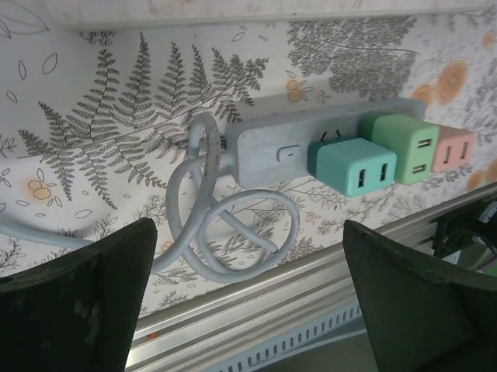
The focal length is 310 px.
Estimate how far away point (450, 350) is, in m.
0.07
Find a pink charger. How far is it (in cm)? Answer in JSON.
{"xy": [456, 142], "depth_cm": 20.7}
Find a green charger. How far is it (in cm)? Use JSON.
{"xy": [411, 137], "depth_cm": 18.8}
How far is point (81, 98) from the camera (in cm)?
17.3
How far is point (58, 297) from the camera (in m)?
0.07
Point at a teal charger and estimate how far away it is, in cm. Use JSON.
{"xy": [356, 167], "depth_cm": 18.4}
